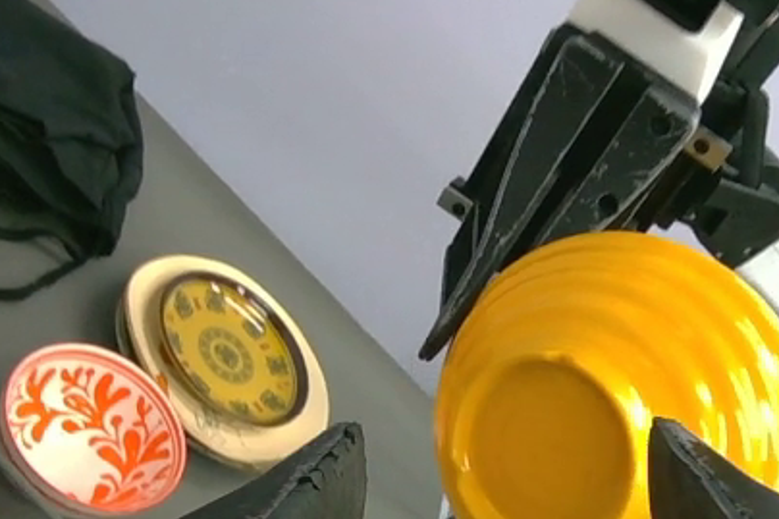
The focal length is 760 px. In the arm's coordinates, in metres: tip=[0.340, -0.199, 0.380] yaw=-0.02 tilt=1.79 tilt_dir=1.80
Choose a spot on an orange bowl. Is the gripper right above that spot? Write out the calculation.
Orange bowl: at (91, 433)
Spot straight below the gripper: below the picture
Offset right in the picture: about -0.025 m
Offset up in the picture: about 0.267 m
Picture right, in the arm's axes = (cos(yaw), sin(yaw)) = (cos(-0.02), sin(-0.02)) = (1.000, -0.020)
Picture up, in the arm's axes = (-sin(yaw), cos(yaw)) = (0.020, 1.000)
Move = offset right * picture right + offset up * picture up = -0.025 * (1.000, -0.020) + 0.267 * (0.020, 1.000) = (-0.020, 0.268) m
Target = tip + move = (0.340, -0.199) + (-0.020, 0.268) = (0.320, 0.069) m
Length of the move = sqrt((-0.020)^2 + 0.268^2) = 0.269 m
Lined up (within 0.02 m)? 0.269 >= 0.02, so no
